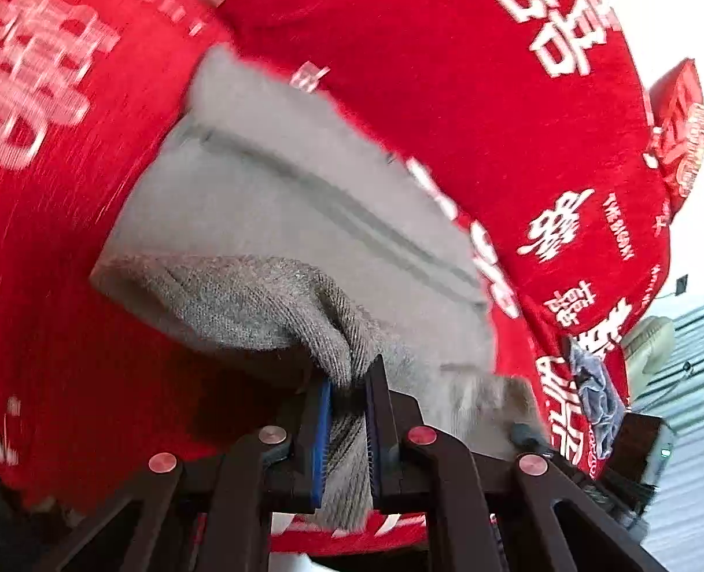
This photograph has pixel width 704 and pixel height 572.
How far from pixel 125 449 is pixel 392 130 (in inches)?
19.14

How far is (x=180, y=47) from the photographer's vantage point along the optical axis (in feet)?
0.87

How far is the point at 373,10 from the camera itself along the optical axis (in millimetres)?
339

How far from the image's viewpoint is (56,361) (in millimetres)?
117

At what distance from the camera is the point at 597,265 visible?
0.79 m

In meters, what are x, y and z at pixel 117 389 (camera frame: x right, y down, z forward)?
(-0.108, 0.049, 0.135)

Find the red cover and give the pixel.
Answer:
(28,226)

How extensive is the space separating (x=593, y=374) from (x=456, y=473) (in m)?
1.13

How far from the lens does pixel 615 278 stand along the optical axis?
0.85 meters

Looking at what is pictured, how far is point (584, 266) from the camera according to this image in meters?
0.79

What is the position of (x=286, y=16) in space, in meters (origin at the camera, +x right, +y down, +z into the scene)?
(-0.080, -0.327, 0.339)

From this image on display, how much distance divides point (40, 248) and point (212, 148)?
0.14 meters

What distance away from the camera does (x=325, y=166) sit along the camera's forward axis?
12.28 inches

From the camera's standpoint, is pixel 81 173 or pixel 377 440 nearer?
pixel 377 440

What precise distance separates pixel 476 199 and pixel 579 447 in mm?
677

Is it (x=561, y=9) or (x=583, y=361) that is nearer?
(x=561, y=9)

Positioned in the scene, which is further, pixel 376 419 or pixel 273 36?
pixel 273 36

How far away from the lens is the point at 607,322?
3.394ft
